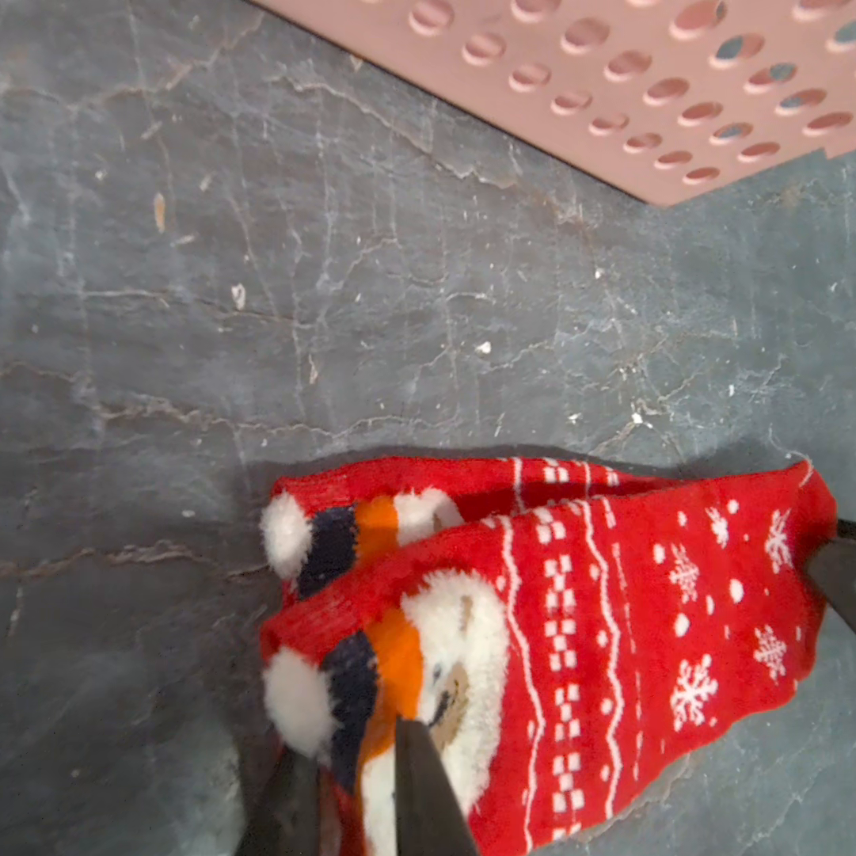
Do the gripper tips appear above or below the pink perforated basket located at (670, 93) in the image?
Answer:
The gripper tips appear below the pink perforated basket located at (670, 93) in the image.
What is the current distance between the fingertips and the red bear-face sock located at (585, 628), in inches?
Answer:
Distance is 3.3 in.
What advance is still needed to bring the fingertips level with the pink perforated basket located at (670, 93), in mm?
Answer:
93 mm.
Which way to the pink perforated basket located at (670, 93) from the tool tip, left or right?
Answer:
It's right for the pink perforated basket located at (670, 93).
